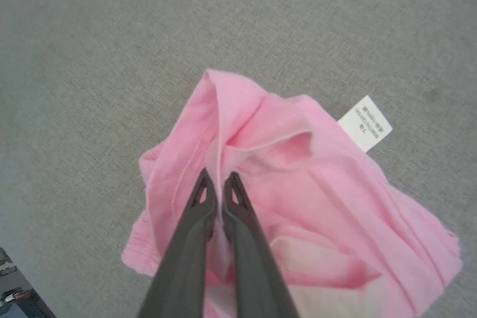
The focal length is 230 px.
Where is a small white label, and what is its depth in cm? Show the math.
Pixel: (365, 122)
Edge pixels: (352, 107), (380, 141)
Size in pixels = √((380 - 352)² + (141 - 107)²) = 44 px
Physical size ≈ 2.8 cm
Distance from the camera = focal length × physical size / size in pixels = 230 × 2.8 / 44 = 14.6 cm
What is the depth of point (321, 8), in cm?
17.4
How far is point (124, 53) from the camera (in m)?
0.199
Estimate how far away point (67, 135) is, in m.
0.197
